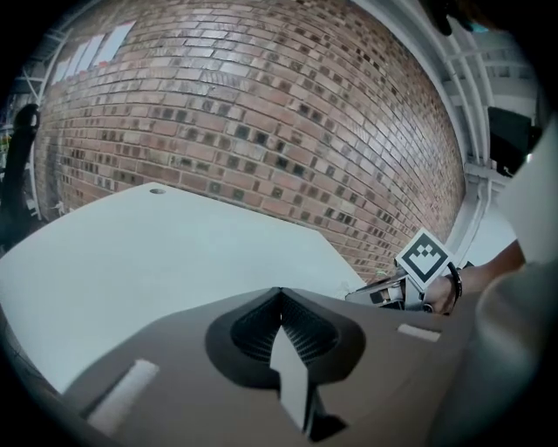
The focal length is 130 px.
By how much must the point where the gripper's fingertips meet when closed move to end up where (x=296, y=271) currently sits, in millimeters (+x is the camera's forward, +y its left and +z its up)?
(191, -36, -63)

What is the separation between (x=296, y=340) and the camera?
3.18 inches

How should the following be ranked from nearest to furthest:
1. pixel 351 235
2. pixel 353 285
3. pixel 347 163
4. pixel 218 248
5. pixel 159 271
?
pixel 159 271 → pixel 218 248 → pixel 353 285 → pixel 347 163 → pixel 351 235

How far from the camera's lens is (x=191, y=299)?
0.480 ft

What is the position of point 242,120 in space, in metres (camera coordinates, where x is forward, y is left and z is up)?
(0.417, 0.135, 0.387)

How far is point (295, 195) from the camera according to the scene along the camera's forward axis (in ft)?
1.889

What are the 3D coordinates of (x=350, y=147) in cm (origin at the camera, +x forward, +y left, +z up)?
(52.5, -33.8, 35.2)

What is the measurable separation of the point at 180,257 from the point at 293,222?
0.498 metres

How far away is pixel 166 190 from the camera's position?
0.401m

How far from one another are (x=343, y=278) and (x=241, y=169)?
52.2 centimetres

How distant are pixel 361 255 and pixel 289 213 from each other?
25.42 inches

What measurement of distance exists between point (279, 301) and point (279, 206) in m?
0.503

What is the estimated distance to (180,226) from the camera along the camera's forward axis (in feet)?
0.887

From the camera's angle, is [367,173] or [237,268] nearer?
[237,268]

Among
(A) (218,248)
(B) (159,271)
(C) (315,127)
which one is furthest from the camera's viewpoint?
(C) (315,127)

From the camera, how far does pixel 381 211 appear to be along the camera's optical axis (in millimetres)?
711

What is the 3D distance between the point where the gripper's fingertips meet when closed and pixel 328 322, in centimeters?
5.7

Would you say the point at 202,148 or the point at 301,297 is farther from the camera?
the point at 202,148

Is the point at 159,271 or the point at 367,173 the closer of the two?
the point at 159,271

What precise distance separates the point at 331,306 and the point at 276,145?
1.784ft

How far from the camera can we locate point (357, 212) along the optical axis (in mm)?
676

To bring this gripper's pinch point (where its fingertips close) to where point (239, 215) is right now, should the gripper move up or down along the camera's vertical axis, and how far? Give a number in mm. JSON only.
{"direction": "up", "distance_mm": 80}

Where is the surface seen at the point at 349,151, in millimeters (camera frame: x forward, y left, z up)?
(531, -334, 336)

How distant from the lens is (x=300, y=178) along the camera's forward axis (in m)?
0.548

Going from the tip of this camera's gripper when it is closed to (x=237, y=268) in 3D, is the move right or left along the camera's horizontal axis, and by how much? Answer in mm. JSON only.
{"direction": "left", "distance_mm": 86}

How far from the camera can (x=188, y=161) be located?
435mm

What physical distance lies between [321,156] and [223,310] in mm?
611
